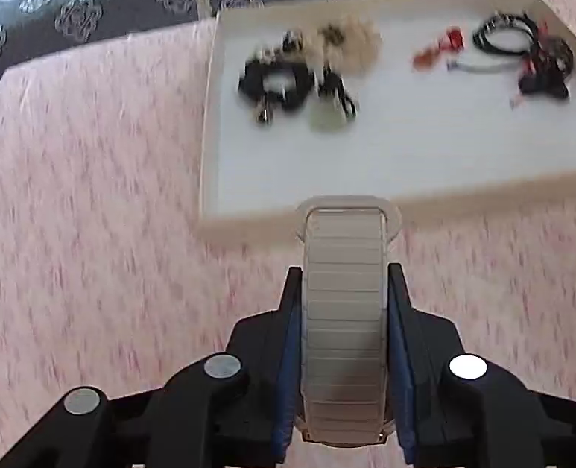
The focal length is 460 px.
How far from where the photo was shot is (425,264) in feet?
0.879

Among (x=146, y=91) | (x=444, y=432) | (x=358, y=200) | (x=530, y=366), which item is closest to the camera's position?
(x=444, y=432)

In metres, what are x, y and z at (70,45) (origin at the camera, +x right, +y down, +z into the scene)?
(-0.368, -0.294, 0.654)

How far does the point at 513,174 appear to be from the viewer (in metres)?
0.296

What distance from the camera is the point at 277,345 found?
0.094 meters

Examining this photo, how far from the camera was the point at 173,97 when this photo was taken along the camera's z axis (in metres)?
0.379

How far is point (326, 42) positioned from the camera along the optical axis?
14.83 inches

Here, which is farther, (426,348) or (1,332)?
(1,332)

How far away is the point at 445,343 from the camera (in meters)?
0.091

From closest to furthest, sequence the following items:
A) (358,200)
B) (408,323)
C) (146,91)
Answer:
(408,323), (358,200), (146,91)

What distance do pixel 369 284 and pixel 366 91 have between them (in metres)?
0.281

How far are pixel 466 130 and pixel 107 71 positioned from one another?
0.341m

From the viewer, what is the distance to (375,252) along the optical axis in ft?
0.367

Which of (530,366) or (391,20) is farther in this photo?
(391,20)

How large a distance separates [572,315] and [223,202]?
23.4cm

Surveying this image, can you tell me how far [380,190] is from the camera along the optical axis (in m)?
0.301

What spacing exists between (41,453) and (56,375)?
0.716 feet

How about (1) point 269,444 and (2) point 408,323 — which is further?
(2) point 408,323

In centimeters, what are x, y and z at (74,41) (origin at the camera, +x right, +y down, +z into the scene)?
(-36.1, -29.8, 65.1)

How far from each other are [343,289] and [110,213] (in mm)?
249

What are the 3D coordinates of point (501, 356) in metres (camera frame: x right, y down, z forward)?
(0.115, 0.071, 0.229)

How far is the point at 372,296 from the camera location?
10.9 centimetres

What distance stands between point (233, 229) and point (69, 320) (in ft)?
0.409
